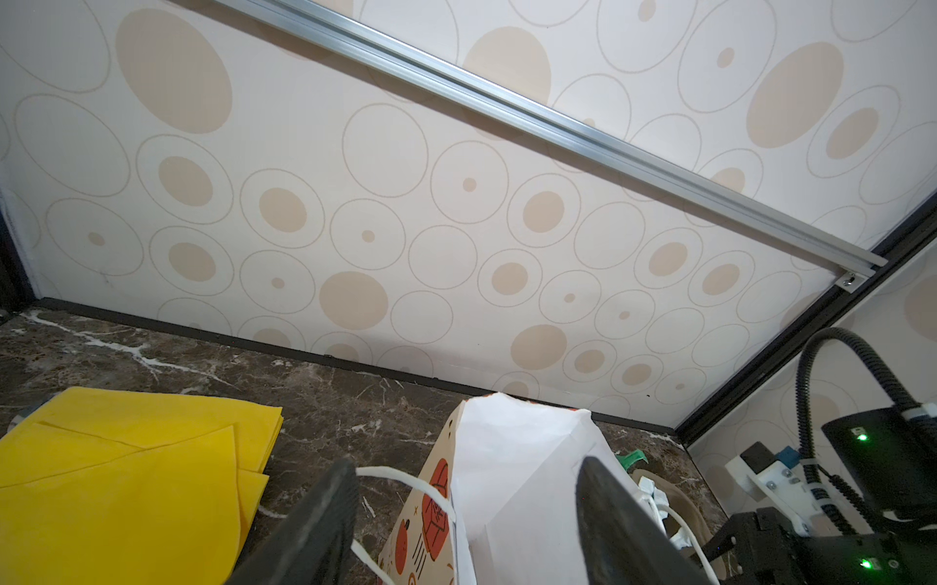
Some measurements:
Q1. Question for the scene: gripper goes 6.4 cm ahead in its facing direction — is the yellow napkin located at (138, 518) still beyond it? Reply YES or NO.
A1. YES

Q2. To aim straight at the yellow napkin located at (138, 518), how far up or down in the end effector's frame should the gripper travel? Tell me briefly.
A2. Approximately 19.4 cm down.

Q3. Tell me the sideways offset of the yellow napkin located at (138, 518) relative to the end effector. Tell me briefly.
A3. About 27.3 cm left.

